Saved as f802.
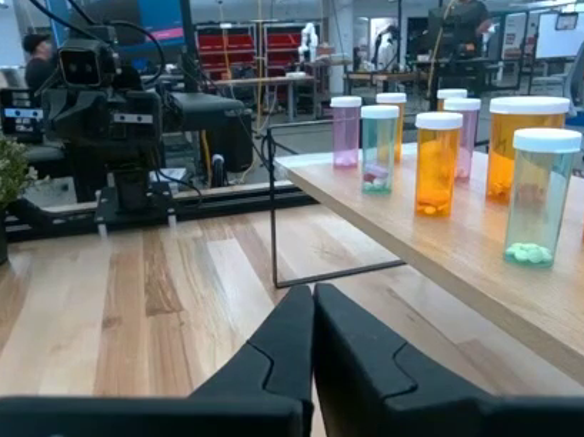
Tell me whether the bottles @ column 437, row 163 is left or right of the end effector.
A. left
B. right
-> B
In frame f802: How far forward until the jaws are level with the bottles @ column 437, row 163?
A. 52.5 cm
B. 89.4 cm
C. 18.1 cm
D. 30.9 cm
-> C
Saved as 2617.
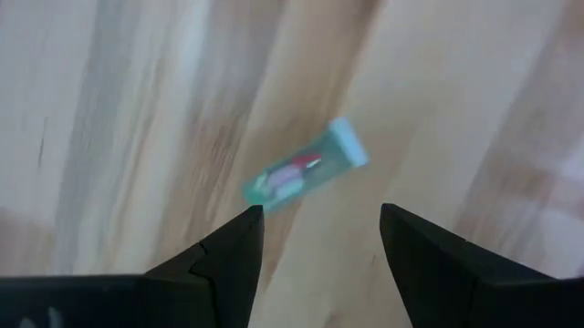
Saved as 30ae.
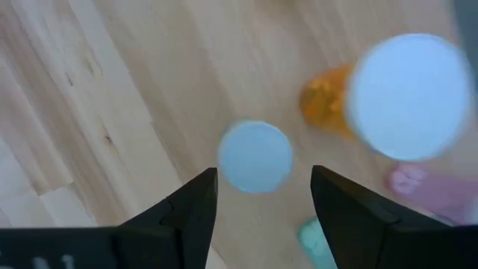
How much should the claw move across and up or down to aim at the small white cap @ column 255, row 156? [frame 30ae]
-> left 0.5 cm, up 1.9 cm
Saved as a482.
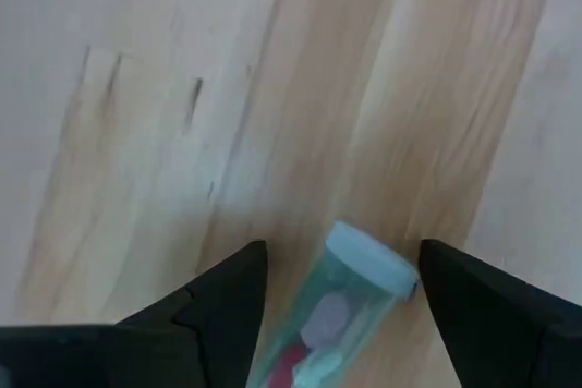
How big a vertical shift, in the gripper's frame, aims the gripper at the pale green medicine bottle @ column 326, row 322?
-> down 1.7 cm
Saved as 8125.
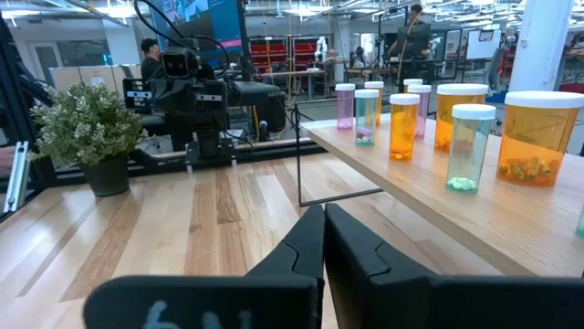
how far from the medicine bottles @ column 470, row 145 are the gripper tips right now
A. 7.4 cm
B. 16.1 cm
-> B
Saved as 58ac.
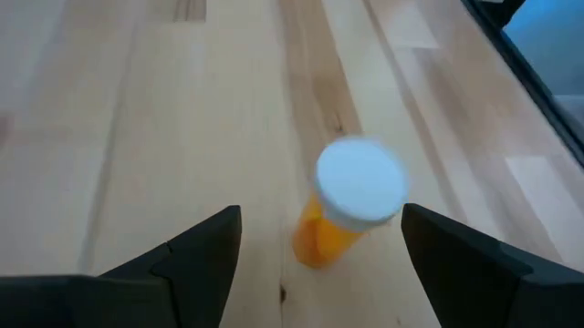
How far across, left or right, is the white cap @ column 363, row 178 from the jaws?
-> right 0.9 cm
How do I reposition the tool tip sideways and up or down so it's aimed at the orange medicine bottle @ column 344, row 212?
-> right 0.3 cm, up 1.8 cm
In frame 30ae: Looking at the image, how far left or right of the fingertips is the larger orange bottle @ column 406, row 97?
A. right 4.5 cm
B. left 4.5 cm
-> A
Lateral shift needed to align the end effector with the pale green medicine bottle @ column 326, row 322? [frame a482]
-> left 0.6 cm
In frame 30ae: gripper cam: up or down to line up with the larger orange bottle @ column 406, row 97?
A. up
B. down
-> A
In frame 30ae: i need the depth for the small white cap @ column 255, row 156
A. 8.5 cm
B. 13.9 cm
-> A
